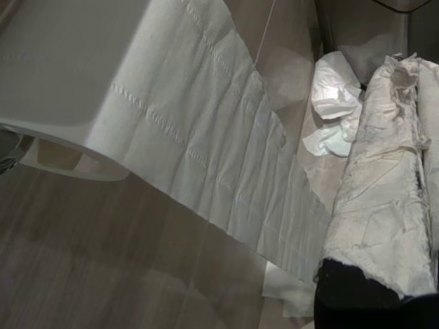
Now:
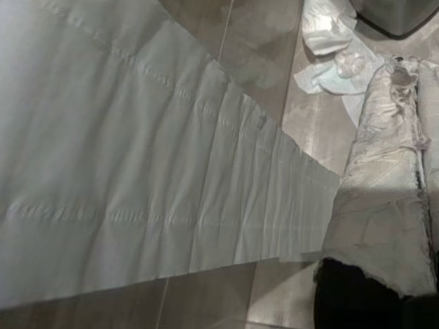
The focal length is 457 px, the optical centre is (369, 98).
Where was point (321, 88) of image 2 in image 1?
[327, 151]
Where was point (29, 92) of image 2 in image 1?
[163, 45]
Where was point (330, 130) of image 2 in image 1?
[335, 190]
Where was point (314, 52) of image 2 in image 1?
[322, 116]
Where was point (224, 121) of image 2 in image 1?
[259, 122]
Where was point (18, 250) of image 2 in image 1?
[145, 143]
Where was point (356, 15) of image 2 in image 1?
[360, 86]
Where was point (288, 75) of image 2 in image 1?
[298, 139]
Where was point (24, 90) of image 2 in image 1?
[161, 42]
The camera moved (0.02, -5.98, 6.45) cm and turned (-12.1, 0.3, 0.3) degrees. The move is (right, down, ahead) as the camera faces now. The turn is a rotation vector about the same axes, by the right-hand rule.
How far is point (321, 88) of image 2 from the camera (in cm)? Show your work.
Match in image 1: (327, 151)
Lens distortion: small
With the camera's turn undone = (327, 151) rotated by (12.1, -0.3, -0.3) degrees = (325, 54)
Parallax in y = 54 − 88 = -34 px
Pixels from centre = 54 − 98 = -44 px
Depth = (focal length × move down − pixels from centre × move ahead) / parallax = (457 × (-5.98) − (-44) × 6.45) / (-34) = (-2732.86 − (-283.8)) / (-34) = -2449.06 / (-34) = 72.0 cm
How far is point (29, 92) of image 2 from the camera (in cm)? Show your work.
Match in image 1: (163, 45)
Lens distortion: too large to triangulate
Depth by eye ≈ 11.6 cm
